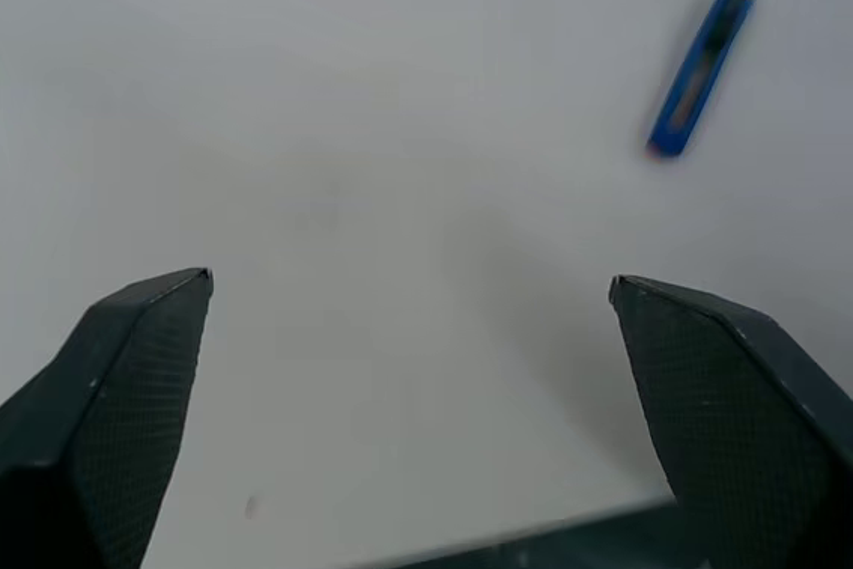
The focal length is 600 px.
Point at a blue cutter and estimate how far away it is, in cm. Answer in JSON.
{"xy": [701, 91], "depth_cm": 22.5}
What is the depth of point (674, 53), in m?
0.235
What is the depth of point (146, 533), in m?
0.074
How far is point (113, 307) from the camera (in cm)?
7.3
